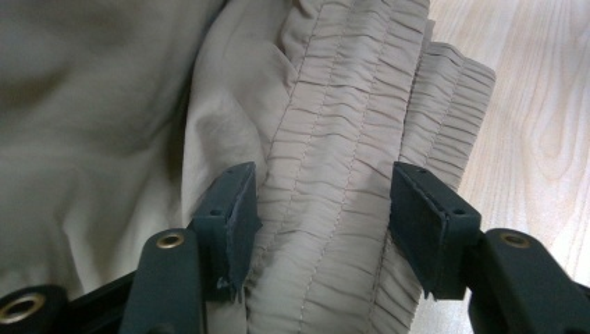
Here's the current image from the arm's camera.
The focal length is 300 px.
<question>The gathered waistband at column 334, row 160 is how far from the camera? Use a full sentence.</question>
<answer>The distance from the camera to the gathered waistband at column 334, row 160 is 4.6 inches.</answer>
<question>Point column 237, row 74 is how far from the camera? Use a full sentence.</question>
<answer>The distance from the camera to point column 237, row 74 is 5.2 inches.</answer>
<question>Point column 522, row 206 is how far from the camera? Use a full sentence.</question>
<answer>The distance from the camera to point column 522, row 206 is 5.3 inches.</answer>
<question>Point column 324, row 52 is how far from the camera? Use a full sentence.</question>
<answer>The distance from the camera to point column 324, row 52 is 6.1 inches.</answer>
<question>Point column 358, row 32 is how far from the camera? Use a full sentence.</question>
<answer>The distance from the camera to point column 358, row 32 is 6.1 inches.</answer>
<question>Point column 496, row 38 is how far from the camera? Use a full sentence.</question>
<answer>The distance from the camera to point column 496, row 38 is 7.6 inches.</answer>
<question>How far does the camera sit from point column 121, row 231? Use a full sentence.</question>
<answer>Along the camera's viewing axis, point column 121, row 231 is 4.2 inches out.</answer>
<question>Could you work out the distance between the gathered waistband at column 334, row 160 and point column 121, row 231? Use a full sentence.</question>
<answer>The direct distance between the gathered waistband at column 334, row 160 and point column 121, row 231 works out to 3.2 inches.</answer>
